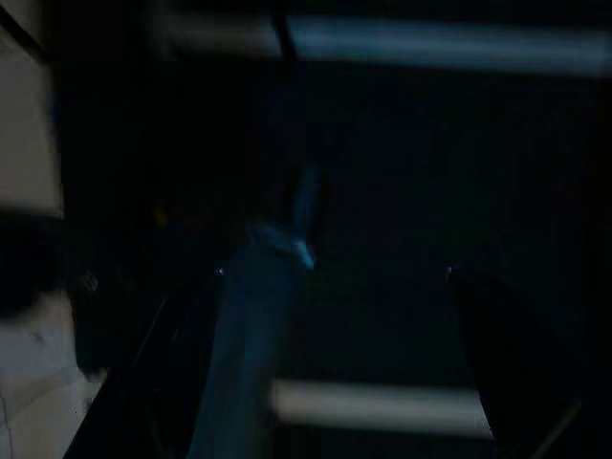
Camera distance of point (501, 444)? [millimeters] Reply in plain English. The z-distance from the camera to point (501, 444) is 74 mm.
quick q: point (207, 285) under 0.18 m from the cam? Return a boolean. true
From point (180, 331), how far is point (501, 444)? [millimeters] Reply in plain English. A straight line from point (180, 331) to point (501, 444) would be 66 mm long.
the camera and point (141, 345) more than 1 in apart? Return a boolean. true
